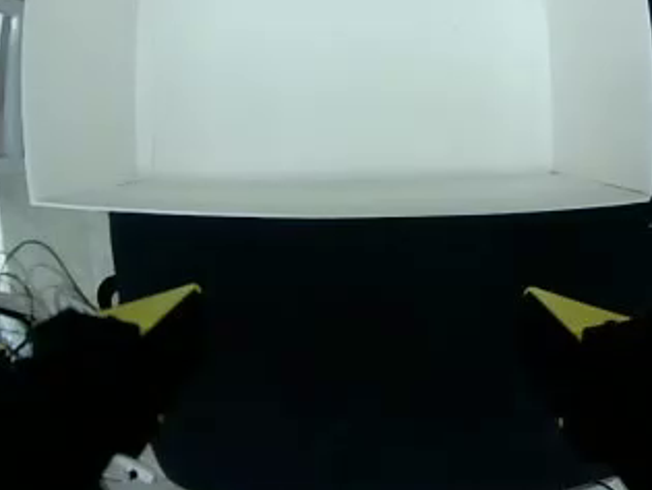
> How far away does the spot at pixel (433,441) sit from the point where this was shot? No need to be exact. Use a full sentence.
The z-distance from the camera to the spot at pixel (433,441) is 412 mm.
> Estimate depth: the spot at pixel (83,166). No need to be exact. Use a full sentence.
The z-distance from the camera to the spot at pixel (83,166) is 282 mm.
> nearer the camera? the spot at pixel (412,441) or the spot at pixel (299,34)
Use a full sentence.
Of the two, the spot at pixel (412,441) and the spot at pixel (299,34), the one nearest the camera is the spot at pixel (299,34).
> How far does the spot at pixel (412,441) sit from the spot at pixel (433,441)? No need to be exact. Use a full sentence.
The direct distance between the spot at pixel (433,441) and the spot at pixel (412,441) works out to 21 mm.
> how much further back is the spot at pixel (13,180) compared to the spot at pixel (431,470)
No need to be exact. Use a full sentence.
From the camera, the spot at pixel (13,180) is more distant than the spot at pixel (431,470) by 827 mm.
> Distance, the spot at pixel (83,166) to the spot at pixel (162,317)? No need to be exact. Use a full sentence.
The spot at pixel (83,166) and the spot at pixel (162,317) are 250 mm apart.
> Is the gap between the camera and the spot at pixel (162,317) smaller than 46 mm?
no
